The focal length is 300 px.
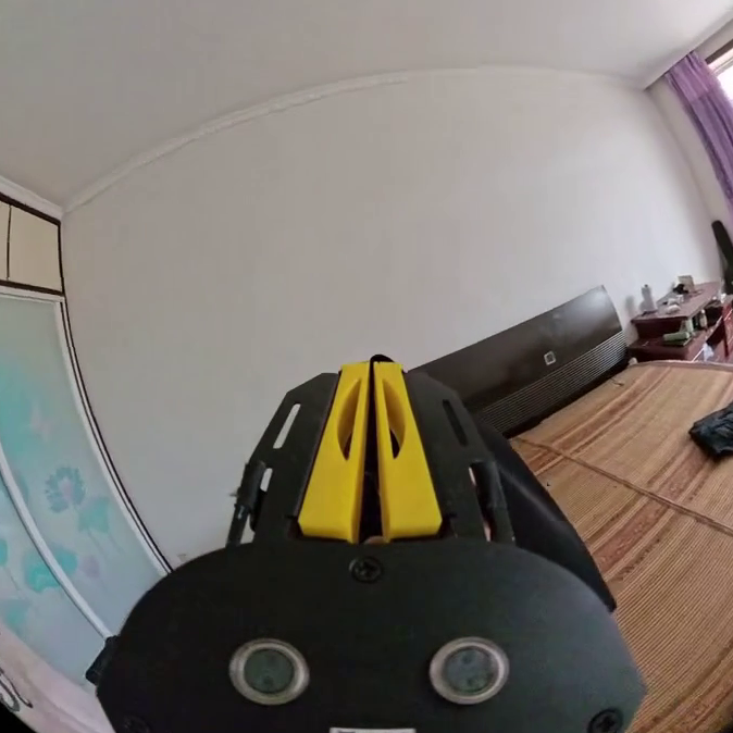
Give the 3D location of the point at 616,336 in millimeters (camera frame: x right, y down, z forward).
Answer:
(1950, -168, 1902)

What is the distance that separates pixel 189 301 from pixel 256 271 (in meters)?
0.391

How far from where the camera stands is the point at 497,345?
181.8 cm

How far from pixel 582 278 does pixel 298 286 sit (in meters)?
1.963

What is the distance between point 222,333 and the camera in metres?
1.491

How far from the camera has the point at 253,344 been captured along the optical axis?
1529mm

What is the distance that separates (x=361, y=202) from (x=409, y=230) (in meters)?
0.311

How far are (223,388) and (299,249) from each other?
33.10 inches

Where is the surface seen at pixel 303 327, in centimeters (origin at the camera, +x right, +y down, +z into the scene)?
(-32.6, -19.7, 155.9)

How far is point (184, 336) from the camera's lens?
1450 millimetres

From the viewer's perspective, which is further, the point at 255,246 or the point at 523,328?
the point at 523,328

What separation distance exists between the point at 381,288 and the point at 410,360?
42.6cm

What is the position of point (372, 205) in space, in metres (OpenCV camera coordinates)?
(0.030, -0.890, 1.536)

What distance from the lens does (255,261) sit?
1474mm

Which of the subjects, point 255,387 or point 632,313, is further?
point 632,313

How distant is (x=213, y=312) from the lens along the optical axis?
1468 mm

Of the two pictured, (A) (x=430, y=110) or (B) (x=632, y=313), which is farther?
(B) (x=632, y=313)

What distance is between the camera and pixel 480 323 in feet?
5.682

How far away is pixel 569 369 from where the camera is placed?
1.855 m

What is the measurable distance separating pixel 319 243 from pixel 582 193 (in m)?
2.065

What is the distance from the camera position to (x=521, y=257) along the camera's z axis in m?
1.726
